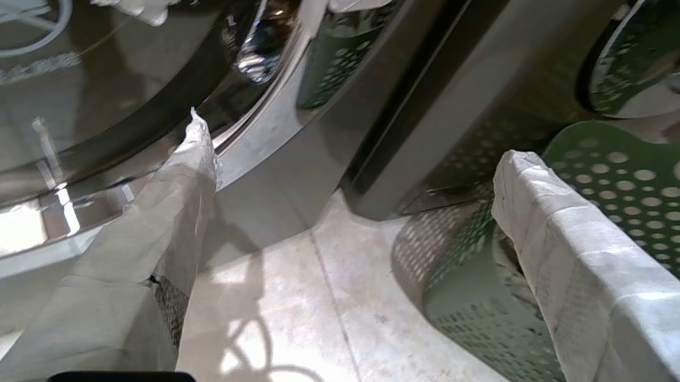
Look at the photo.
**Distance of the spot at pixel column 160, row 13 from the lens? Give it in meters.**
0.200 meters

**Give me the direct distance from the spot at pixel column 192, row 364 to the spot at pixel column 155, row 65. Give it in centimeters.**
51.1 centimeters

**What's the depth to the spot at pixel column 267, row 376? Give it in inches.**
25.4 inches

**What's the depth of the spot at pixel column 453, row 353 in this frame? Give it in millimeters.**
719 millimeters

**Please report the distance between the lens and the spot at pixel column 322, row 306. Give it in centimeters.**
70.3 centimeters

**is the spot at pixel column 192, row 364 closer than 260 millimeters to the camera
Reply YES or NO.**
NO

